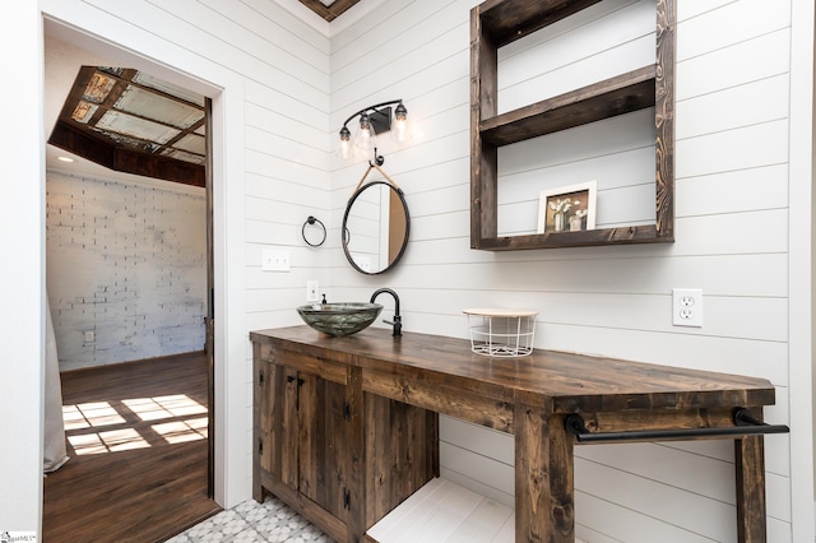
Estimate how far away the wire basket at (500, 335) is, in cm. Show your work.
Endpoints: (462, 311), (537, 315)
Physical size: about 33.9 cm
Size in the image = sqrt((537 - 462)^2 + (315 - 311)^2) = 75 px
Focal length: about 350 px
Distance = focal length * physical size / size in the image = 350 * 33.9 / 75 = 158.2 cm
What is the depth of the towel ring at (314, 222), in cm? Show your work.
Endpoints: (313, 215), (313, 247)
Physical size: about 20.9 cm
Size in the image = 247 - 215 = 32 px
Distance = focal length * physical size / size in the image = 350 * 20.9 / 32 = 228.6 cm
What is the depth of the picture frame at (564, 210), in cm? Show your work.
Endpoints: (538, 207), (596, 207)
Physical size: about 24.1 cm
Size in the image = 596 - 538 = 58 px
Distance = focal length * physical size / size in the image = 350 * 24.1 / 58 = 145.4 cm
